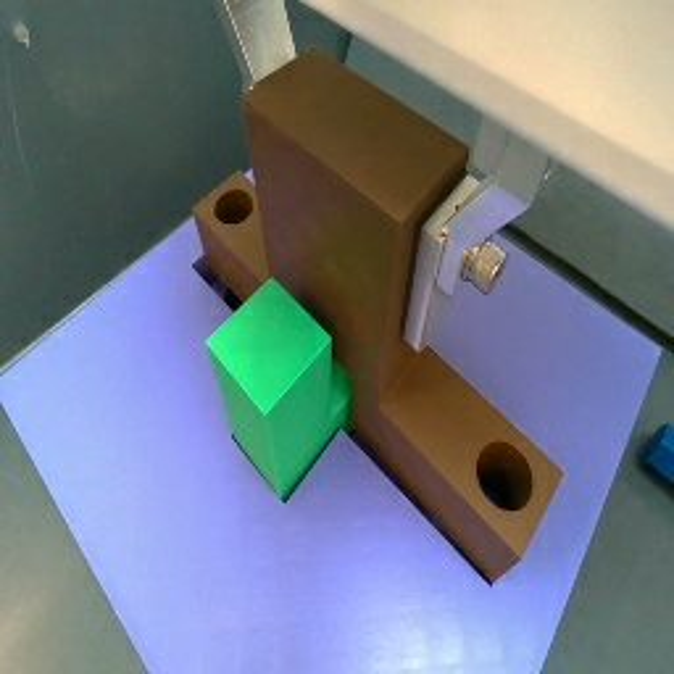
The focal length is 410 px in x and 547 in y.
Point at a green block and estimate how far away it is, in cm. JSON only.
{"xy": [275, 383], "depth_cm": 12.9}
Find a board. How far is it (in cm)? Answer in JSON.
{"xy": [159, 517], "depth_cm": 16.2}
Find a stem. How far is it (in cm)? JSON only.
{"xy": [343, 238], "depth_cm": 12.0}
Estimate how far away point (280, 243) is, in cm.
15.1
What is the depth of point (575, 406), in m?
0.187
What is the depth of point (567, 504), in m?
0.167
